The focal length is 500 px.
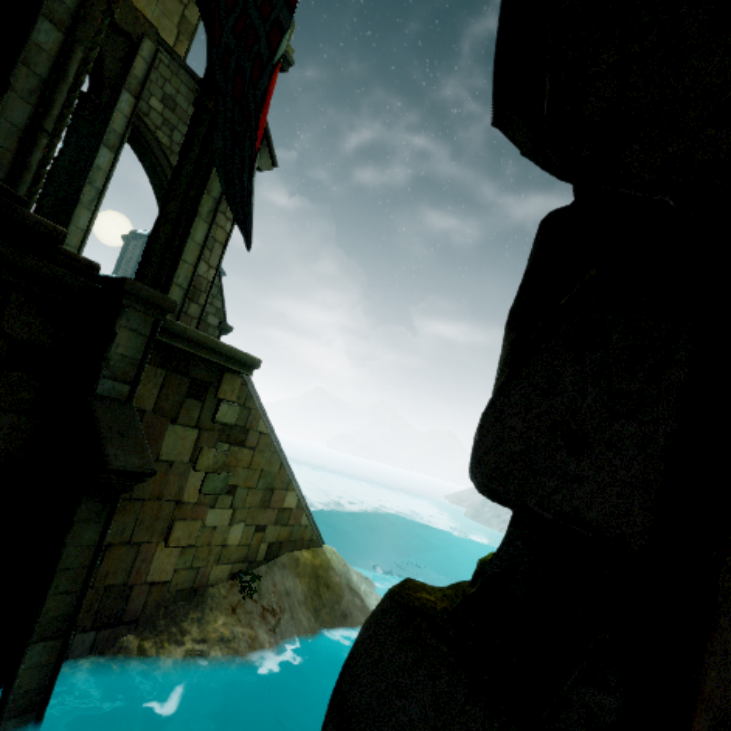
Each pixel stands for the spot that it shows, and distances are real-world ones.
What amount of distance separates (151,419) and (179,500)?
5.19ft

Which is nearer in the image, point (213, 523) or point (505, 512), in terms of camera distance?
point (213, 523)

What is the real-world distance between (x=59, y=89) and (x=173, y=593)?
8.19 metres

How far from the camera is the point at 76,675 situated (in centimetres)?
713

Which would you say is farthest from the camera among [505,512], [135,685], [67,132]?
[505,512]

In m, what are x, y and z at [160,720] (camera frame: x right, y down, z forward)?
(-2.80, 4.98, 6.91)

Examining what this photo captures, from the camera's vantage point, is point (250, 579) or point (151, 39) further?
point (151, 39)

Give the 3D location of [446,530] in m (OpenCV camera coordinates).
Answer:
(9.30, 18.78, 53.95)

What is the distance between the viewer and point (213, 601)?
30.4 feet

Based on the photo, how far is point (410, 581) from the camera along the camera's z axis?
278 cm

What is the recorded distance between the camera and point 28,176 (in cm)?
810

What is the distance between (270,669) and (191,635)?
1.50 m

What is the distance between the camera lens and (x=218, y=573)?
9552 mm

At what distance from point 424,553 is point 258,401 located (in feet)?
124

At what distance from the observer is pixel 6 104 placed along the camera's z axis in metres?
7.75

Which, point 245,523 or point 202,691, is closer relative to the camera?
point 202,691

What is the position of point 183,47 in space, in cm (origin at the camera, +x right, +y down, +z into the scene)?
(-471, -838, 1441)

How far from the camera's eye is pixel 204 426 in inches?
343

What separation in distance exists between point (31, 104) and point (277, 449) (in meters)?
6.74

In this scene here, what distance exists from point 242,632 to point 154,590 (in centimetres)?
185

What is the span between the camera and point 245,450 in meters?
9.69

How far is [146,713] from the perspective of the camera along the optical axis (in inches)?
274

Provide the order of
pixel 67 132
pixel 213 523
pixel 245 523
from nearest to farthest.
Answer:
pixel 213 523, pixel 245 523, pixel 67 132
